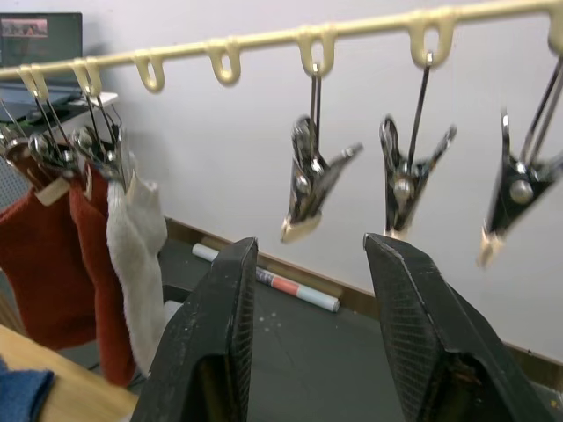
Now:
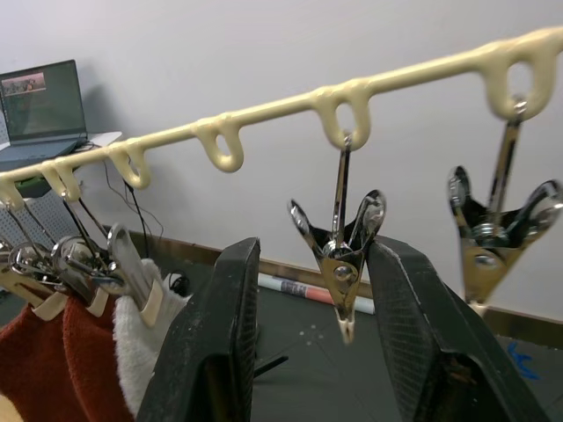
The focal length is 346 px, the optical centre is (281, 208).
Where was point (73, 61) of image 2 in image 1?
[80, 14]
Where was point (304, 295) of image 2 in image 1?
[270, 284]
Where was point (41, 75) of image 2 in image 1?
[44, 22]
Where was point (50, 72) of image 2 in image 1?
[54, 21]
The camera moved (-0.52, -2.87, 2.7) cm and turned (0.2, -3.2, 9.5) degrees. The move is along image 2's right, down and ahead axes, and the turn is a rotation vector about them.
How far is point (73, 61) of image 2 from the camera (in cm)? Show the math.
Same point in image 1: (80, 14)
Lens distortion: small
With the camera's turn undone = (80, 14) rotated by (-0.2, 3.2, -9.5) degrees = (78, 55)
Parallax in y = 55 - 61 = -6 px, too small to triangulate
Depth by eye ≈ 94.9 cm
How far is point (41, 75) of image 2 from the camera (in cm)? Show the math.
Same point in image 1: (44, 22)
Lens distortion: small
With the camera's turn undone = (44, 22) rotated by (-0.2, 3.2, -9.5) degrees = (46, 69)
Parallax in y = 69 - 75 = -6 px, too small to triangulate
Depth by eye ≈ 97.8 cm
